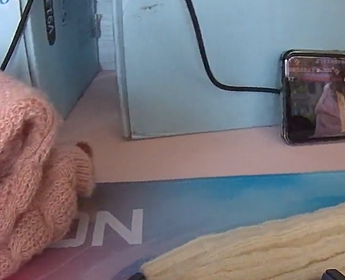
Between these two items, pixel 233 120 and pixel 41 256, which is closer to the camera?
pixel 41 256

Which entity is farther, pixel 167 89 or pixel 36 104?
pixel 167 89

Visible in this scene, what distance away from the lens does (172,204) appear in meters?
0.22

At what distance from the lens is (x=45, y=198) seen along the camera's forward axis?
0.17m

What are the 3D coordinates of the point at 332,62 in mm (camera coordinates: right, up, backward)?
(126, 66, -263)

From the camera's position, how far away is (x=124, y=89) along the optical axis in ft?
0.88

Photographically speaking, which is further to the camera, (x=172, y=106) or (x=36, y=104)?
(x=172, y=106)

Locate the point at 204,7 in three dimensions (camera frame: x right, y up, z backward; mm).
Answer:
(20, 95, -241)

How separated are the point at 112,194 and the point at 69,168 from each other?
0.187ft

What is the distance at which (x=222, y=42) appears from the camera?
0.26 metres

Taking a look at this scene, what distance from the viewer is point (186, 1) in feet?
0.77

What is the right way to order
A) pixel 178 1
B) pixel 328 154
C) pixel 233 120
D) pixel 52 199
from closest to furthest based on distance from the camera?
pixel 52 199
pixel 178 1
pixel 328 154
pixel 233 120

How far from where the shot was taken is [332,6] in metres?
0.25

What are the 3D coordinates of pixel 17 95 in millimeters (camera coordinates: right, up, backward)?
(-72, 22, -153)

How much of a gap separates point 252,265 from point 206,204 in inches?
2.90

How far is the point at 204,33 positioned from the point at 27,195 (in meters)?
0.17

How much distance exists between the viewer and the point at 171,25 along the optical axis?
245 mm

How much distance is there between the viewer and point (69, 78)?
13.29 inches

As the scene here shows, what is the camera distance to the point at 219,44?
0.840 ft

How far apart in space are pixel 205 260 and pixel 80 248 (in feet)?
0.26

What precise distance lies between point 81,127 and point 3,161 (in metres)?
0.16

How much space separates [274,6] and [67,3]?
192 millimetres

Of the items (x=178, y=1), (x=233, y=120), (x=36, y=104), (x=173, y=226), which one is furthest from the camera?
(x=233, y=120)
